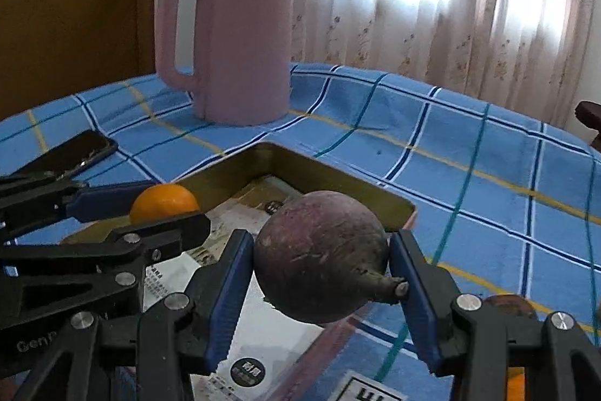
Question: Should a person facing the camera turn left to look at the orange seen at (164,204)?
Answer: no

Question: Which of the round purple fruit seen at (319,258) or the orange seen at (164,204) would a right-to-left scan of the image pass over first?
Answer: the round purple fruit

